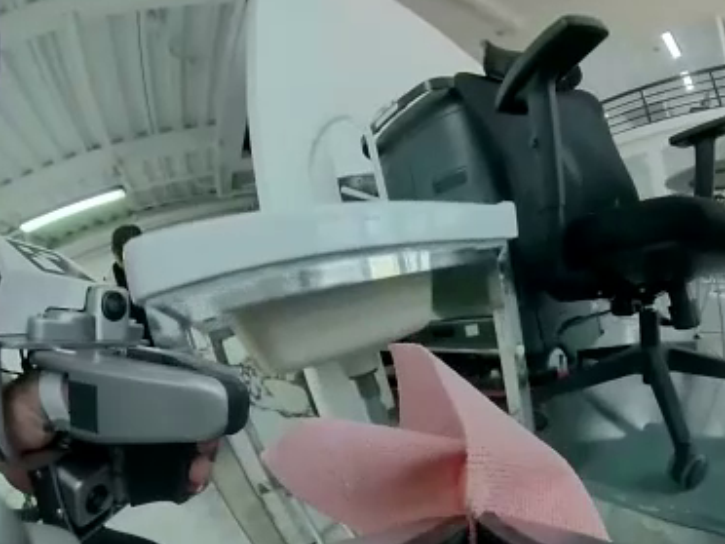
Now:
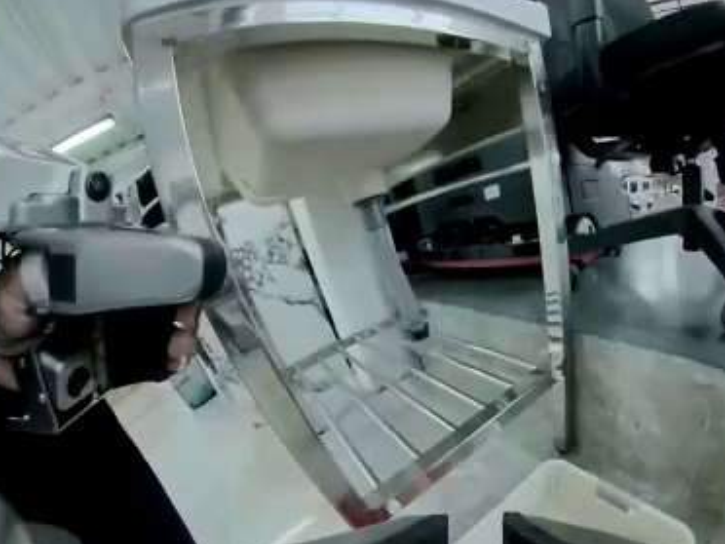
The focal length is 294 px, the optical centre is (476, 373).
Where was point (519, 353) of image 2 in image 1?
hidden
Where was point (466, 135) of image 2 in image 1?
[445, 310]
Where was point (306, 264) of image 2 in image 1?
[303, 379]
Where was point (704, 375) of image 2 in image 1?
[652, 524]
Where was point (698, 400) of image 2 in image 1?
[648, 543]
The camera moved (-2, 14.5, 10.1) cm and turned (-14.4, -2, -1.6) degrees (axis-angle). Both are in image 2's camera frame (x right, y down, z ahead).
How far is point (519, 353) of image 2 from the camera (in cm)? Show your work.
In image 1: hidden, so can't triangulate
Depth ≈ 62.0 cm
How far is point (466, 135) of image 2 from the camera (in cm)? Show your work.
In image 1: (445, 310)
Lens distortion: too large to triangulate
Depth ≈ 42.6 cm
